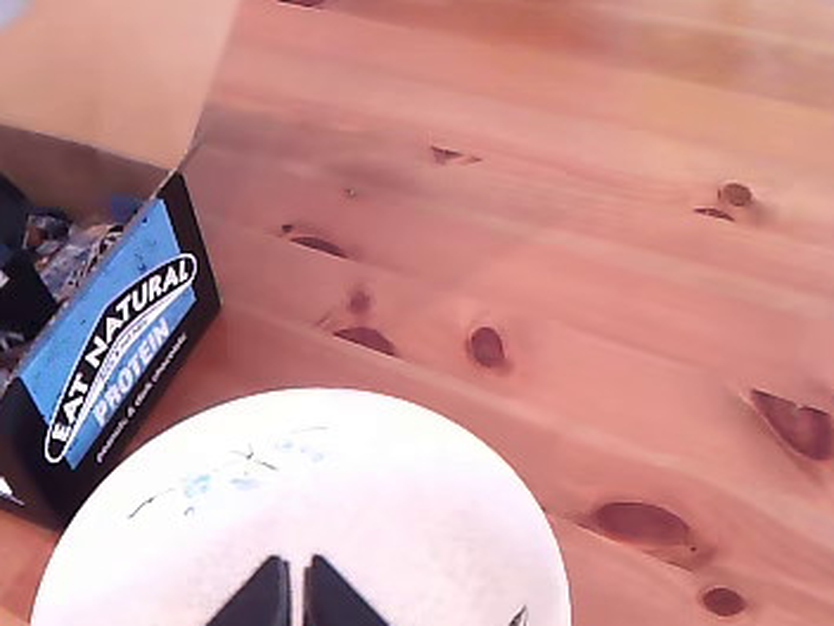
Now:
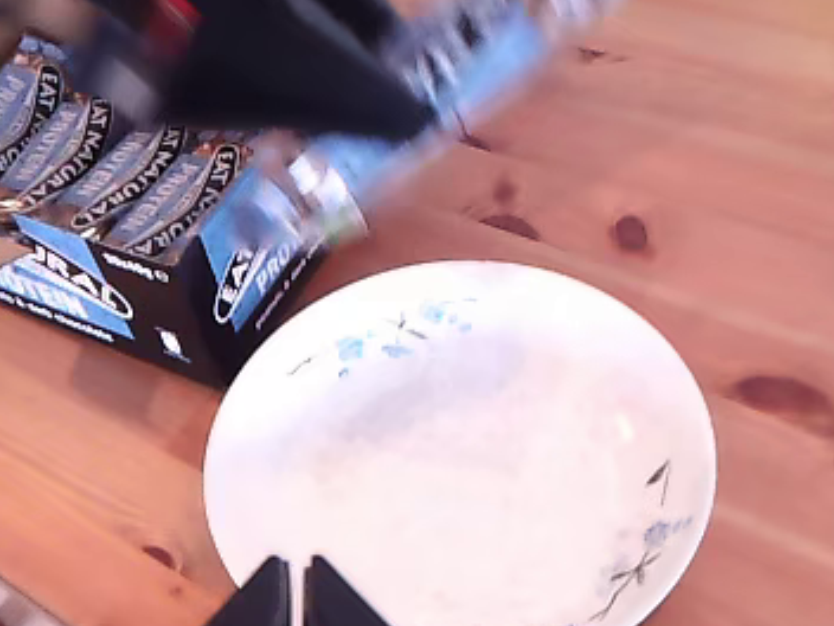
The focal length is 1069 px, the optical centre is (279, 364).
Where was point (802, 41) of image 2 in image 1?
[652, 140]
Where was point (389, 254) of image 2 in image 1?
[239, 376]
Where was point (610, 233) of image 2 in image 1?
[465, 346]
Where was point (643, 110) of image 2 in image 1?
[497, 213]
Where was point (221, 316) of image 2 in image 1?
[53, 456]
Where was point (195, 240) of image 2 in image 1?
[15, 383]
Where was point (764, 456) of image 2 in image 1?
[624, 592]
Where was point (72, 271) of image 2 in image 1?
out of view
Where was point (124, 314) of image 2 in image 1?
out of view
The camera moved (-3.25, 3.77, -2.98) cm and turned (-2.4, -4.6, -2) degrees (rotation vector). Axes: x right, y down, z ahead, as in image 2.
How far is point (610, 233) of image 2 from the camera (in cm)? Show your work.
Match in image 1: (465, 346)
Lens distortion: small
With the camera's turn undone = (465, 346) rotated by (2.4, 4.6, 2) degrees = (557, 309)
Shift in y = 309 - 233 = 76 px
Pixels from centre = 309 - 364 = -55 px
Depth = (focal length × move down - pixels from centre × move ahead) / shift = (1069 × 3.77 - (-55) × (-2.98)) / 76 = (4030.13 - 163.9) / 76 = 3866.23 / 76 = 50.9 cm
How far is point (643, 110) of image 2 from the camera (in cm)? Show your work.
Match in image 1: (497, 213)
Lens distortion: small
With the camera's turn undone = (497, 213) rotated by (2.4, 4.6, 2) degrees = (596, 173)
Shift in y = 173 - 110 = 63 px
Pixels from centre = 173 - 364 = -191 px
Depth = (focal length × move down - pixels from centre × move ahead) / shift = (1069 × 3.77 - (-191) × (-2.98)) / 63 = (4030.13 - 569.18) / 63 = 3460.95 / 63 = 54.9 cm
